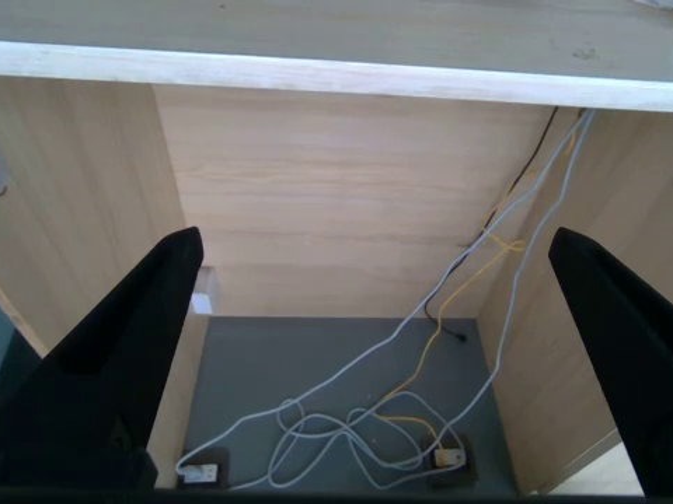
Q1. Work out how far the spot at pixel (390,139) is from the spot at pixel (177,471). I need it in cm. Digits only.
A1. 86.3

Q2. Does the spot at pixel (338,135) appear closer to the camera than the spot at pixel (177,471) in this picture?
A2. Yep.

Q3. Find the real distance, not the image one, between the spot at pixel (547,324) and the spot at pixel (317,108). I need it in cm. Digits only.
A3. 65.4

